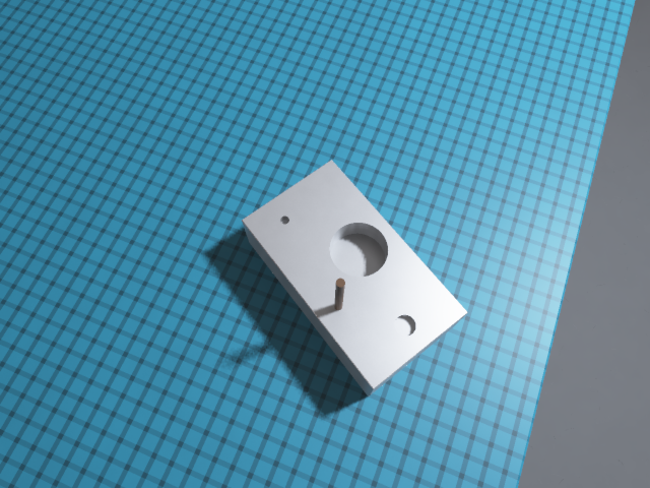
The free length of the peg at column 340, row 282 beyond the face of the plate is 5 centimeters.
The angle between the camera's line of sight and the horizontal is 68°.
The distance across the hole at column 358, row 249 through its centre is 4 centimeters.
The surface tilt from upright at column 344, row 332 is 90°.
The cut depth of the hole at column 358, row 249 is 2 centimeters.
